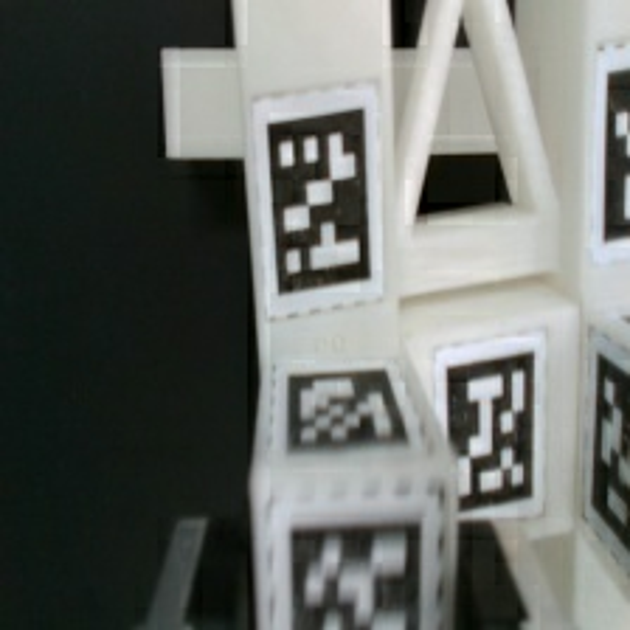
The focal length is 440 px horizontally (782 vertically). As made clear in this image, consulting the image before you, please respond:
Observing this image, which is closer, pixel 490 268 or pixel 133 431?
pixel 490 268

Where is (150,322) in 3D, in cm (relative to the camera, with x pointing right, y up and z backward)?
(-7.2, -0.3, -19.0)

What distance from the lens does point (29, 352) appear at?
7.43 inches

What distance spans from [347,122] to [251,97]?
0.75 inches

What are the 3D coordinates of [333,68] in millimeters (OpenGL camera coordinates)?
(3, 27, -87)

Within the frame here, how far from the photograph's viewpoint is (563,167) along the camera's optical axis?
104 mm

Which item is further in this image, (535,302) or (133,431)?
(133,431)

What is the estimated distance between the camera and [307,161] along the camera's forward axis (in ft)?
0.29

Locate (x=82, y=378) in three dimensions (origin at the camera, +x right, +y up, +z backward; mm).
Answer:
(-102, -16, -192)

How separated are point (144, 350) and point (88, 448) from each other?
0.04 m

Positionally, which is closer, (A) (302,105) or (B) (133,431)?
(A) (302,105)

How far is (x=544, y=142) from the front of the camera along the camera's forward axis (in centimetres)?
10.9

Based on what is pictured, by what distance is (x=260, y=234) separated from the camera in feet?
0.30

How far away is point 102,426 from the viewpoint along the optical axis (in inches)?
7.67

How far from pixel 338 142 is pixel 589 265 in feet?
0.20

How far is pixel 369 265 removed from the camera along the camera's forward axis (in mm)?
92

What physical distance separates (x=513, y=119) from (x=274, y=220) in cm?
5.7

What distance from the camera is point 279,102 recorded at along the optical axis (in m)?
0.09

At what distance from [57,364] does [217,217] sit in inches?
3.04

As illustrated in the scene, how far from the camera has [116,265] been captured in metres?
0.19

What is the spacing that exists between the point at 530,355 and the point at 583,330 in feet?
0.04
